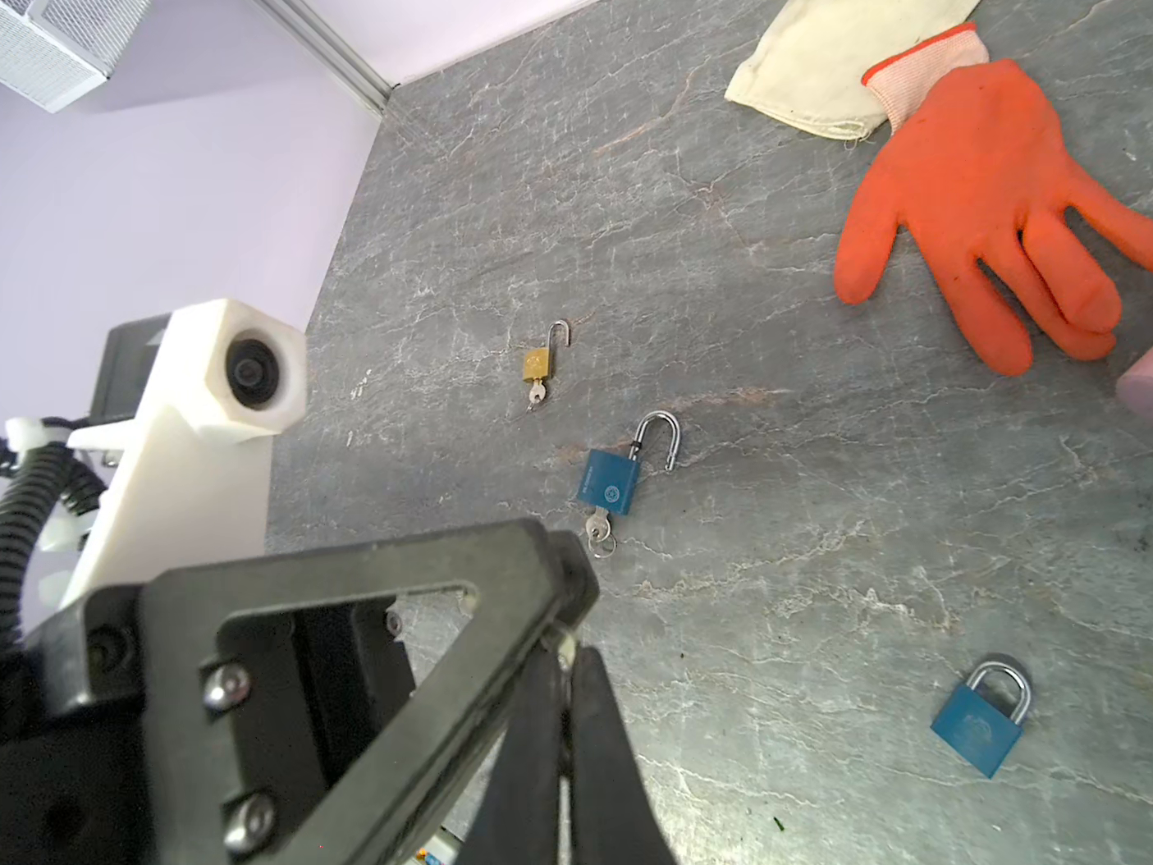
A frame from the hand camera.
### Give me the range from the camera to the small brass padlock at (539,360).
454 mm

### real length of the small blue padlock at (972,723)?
43 mm

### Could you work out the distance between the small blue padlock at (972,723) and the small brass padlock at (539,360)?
326 mm

